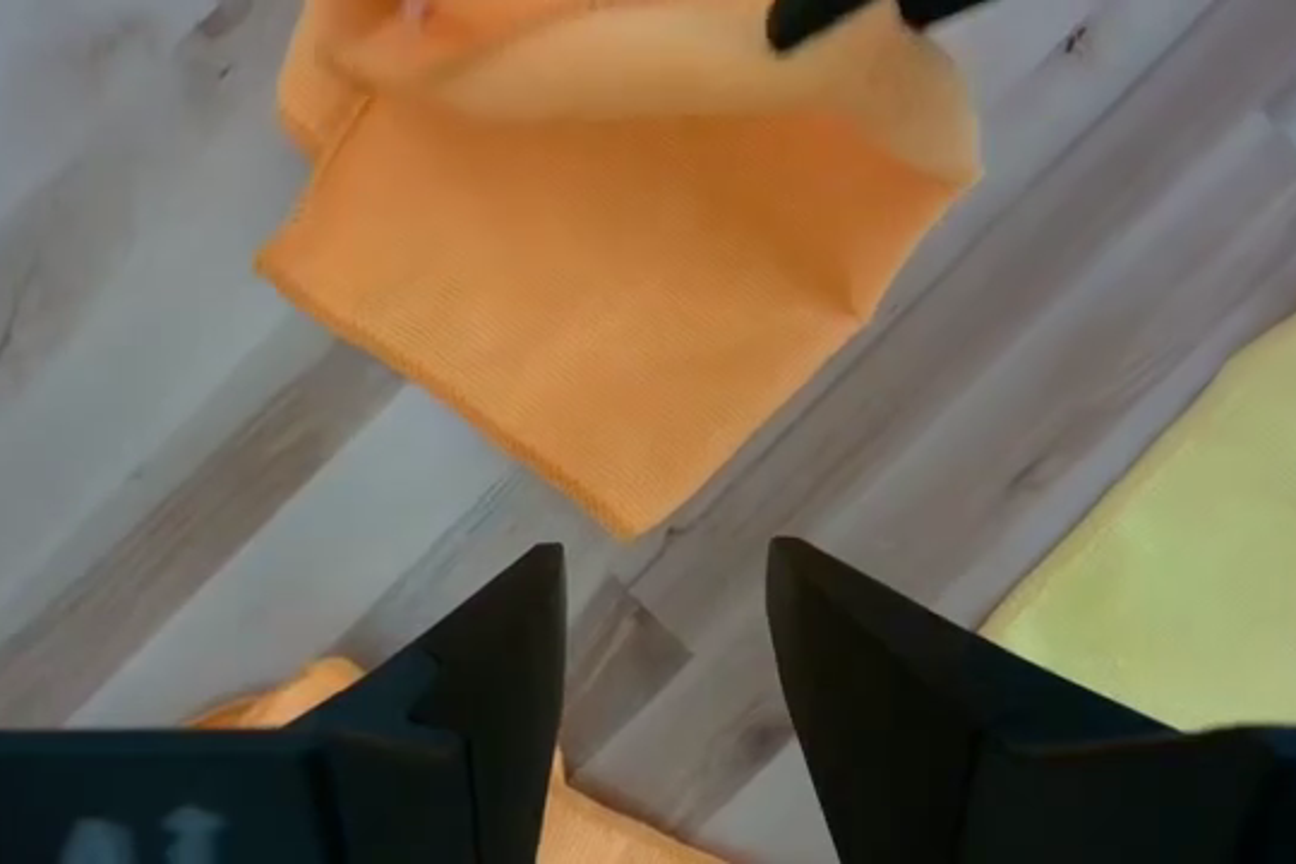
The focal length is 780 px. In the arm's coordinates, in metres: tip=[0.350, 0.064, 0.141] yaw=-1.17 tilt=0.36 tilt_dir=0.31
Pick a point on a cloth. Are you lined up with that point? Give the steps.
Cloth: at (622, 200)
Going straight down, the gripper lands at: (607, 504)
Gap right in the image ≈ 0.005 m
Gap up in the image ≈ 0.098 m
Image right, in the arm's axes = (cos(yaw), sin(yaw)) = (cos(-1.17), sin(-1.17)) = (0.390, -0.921)
Image up, in the arm's axes = (-sin(yaw), cos(yaw)) = (0.921, 0.390)
Move = gap right × image right + gap up × image up = 0.005 × (0.390, -0.921) + 0.098 × (0.921, 0.390) = (0.092, 0.034) m
Goal = tip + move = (0.350, 0.064) + (0.092, 0.034) = (0.442, 0.098) m
Length of the move = √(0.092² + 0.034²) = 0.098 m
Lined up (within 0.02 m)? 0.098 ≥ 0.02, so no
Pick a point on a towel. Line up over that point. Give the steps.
Towel: at (586, 826)
Going straight down, the gripper lands at: (607, 504)
Gap right in the image ≈ -0.007 m
Gap up in the image ≈ -0.101 m
Image right, in the arm's axes = (cos(yaw), sin(yaw)) = (cos(-1.17), sin(-1.17)) = (0.390, -0.921)
Image up, in the arm's axes = (-sin(yaw), cos(yaw)) = (0.921, 0.390)
Move = gap right × image right + gap up × image up = -0.007 × (0.390, -0.921) + (-0.101) × (0.921, 0.390) = (-0.096, -0.033) m
Goal = tip + move = (0.350, 0.064) + (-0.096, -0.033) = (0.254, 0.031) m
Length of the move = √((-0.096)² + (-0.033)²) = 0.102 m
Lined up already (within 0.02 m)? 0.102 ≥ 0.02, so no
